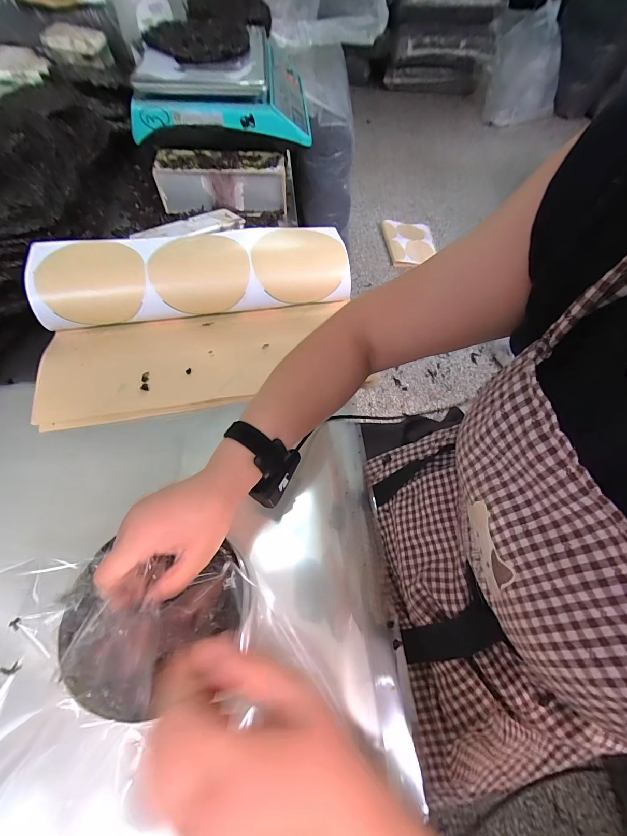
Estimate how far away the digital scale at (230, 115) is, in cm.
70.9
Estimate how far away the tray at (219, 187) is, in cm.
72.1
